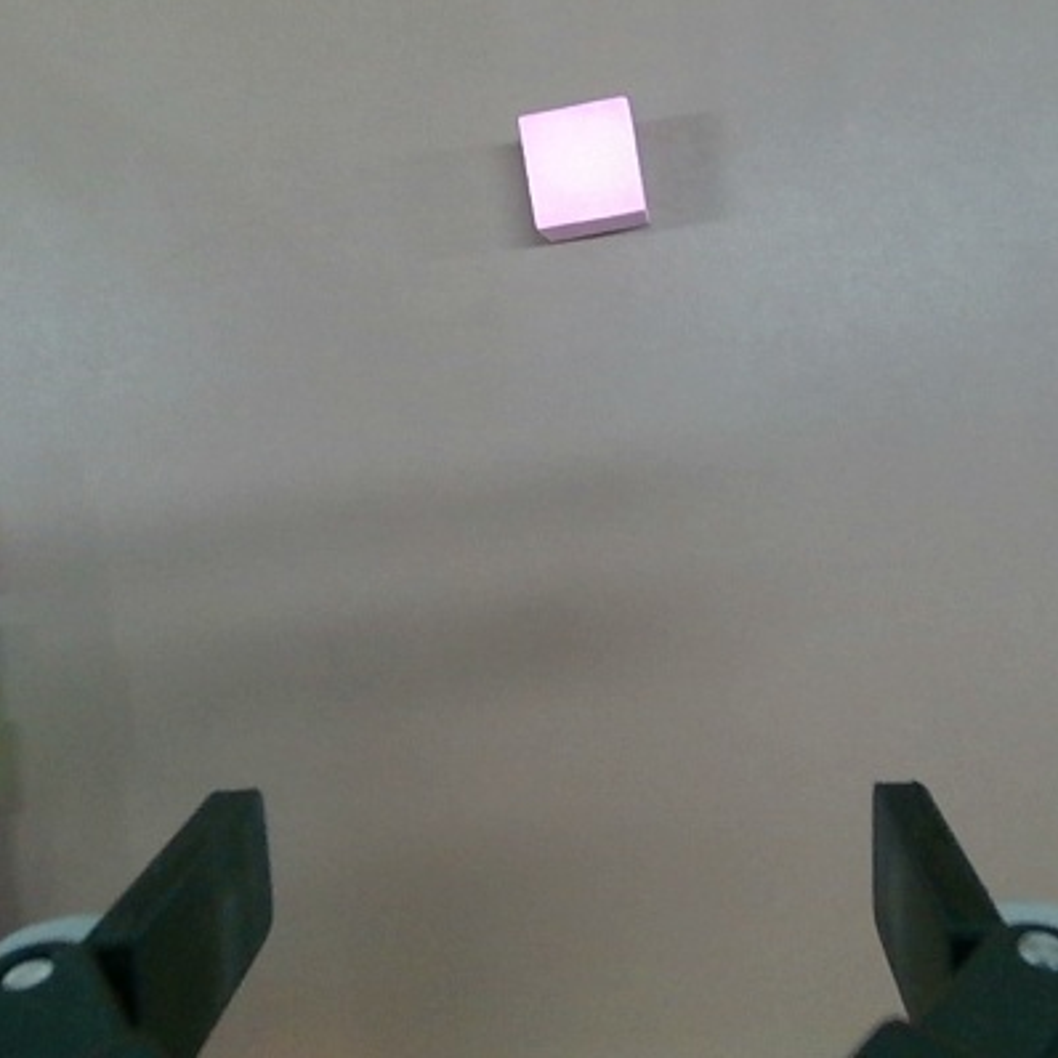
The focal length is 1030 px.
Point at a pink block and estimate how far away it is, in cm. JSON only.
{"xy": [578, 147], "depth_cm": 55.2}
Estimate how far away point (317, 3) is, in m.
0.609
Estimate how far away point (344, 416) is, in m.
0.629
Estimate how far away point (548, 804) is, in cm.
64.2
